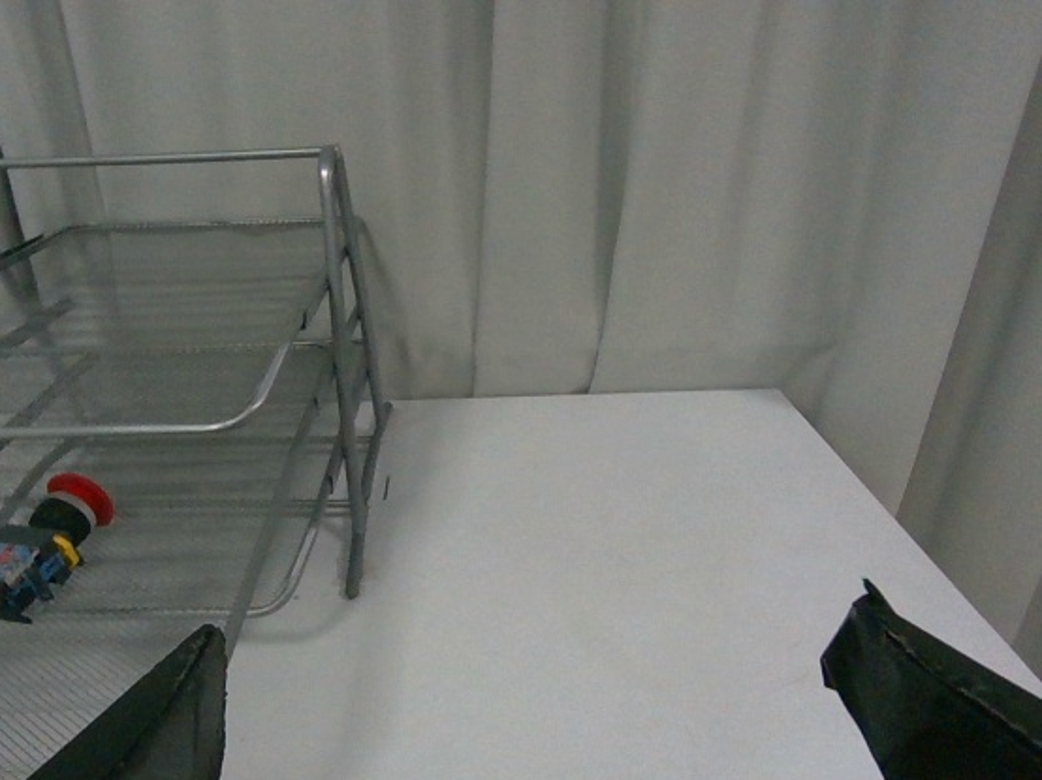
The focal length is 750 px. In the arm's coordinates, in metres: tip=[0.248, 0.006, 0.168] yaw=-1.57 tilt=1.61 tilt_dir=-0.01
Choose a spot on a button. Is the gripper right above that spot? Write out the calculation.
Button: at (32, 546)
Spot straight below the gripper: below the image
Offset right in the image ≈ -0.263 m
Offset up in the image ≈ 0.301 m
Image right, in the arm's axes = (cos(yaw), sin(yaw)) = (cos(-1.57), sin(-1.57)) = (0.001, -1.000)
Image up, in the arm's axes = (-sin(yaw), cos(yaw)) = (1.000, 0.001)
Move = offset right × image right + offset up × image up = -0.263 × (0.001, -1.000) + 0.301 × (1.000, 0.001) = (0.301, 0.263) m
Goal = tip + move = (0.248, 0.006) + (0.301, 0.263) = (0.549, 0.269) m
Distance to move = √(0.301² + 0.263²) = 0.400 m
Lined up (within 0.02 m)? 0.400 ≥ 0.02, so no
